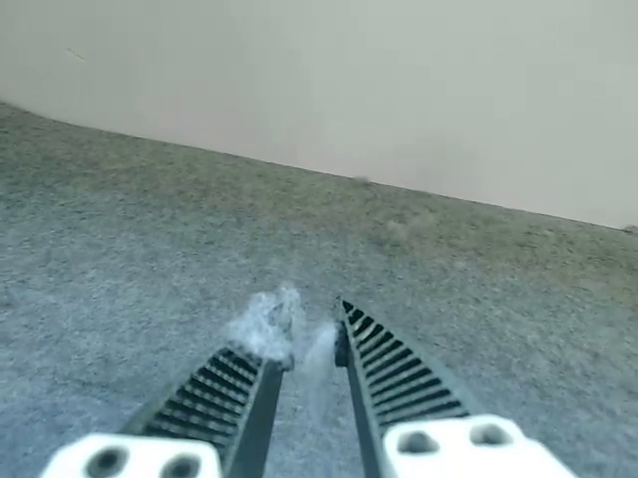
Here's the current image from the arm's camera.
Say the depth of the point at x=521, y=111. Roughly 15.4 in
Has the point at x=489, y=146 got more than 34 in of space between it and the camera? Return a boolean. False
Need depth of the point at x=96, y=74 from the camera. Roughly 17.6 in
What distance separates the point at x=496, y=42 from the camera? Roughly 14.5 in
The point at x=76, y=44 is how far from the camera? Roughly 17.1 in
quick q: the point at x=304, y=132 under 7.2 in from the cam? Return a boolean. False
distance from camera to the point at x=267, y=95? Roughly 16.8 in
